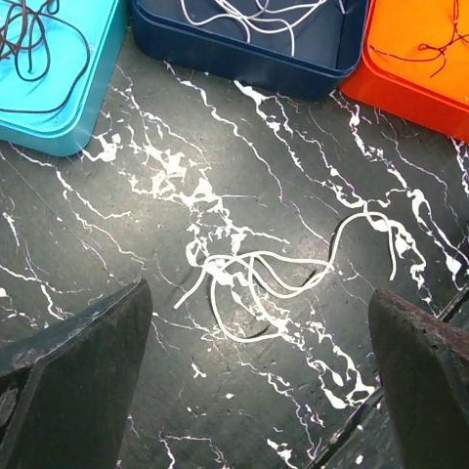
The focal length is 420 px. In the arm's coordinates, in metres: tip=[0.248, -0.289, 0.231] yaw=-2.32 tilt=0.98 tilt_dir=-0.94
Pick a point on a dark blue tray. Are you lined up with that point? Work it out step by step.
Dark blue tray: pixel (208, 48)
Going straight down, the gripper lands at: (188, 279)
Gap right in the picture: about 0.007 m
Gap up in the picture: about 0.180 m
Picture right, in the arm's axes = (cos(yaw), sin(yaw)) = (cos(-2.32), sin(-2.32)) = (-0.681, -0.732)
Picture up, in the arm's axes = (-sin(yaw), cos(yaw)) = (0.732, -0.681)
Move = gap right * picture right + gap up * picture up = 0.007 * (-0.681, -0.732) + 0.180 * (0.732, -0.681) = (0.127, -0.128) m
New position = tip + move = (0.248, -0.289) + (0.127, -0.128) = (0.375, -0.417) m
Distance to move = sqrt(0.127^2 + (-0.128)^2) = 0.180 m
Lined up (within 0.02 m)? 0.180 >= 0.02, so no
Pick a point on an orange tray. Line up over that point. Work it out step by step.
Orange tray: pixel (447, 102)
Going straight down, the gripper lands at: (188, 279)
Gap right in the picture: about 0.216 m
Gap up in the picture: about 0.155 m
Picture right, in the arm's axes = (cos(yaw), sin(yaw)) = (cos(-2.32), sin(-2.32)) = (-0.681, -0.732)
Picture up, in the arm's axes = (-sin(yaw), cos(yaw)) = (0.732, -0.681)
Move = gap right * picture right + gap up * picture up = 0.216 * (-0.681, -0.732) + 0.155 * (0.732, -0.681) = (-0.034, -0.264) m
New position = tip + move = (0.248, -0.289) + (-0.034, -0.264) = (0.214, -0.553) m
Distance to move = sqrt((-0.034)^2 + (-0.264)^2) = 0.266 m
Already lined up (within 0.02 m)? 0.266 >= 0.02, so no
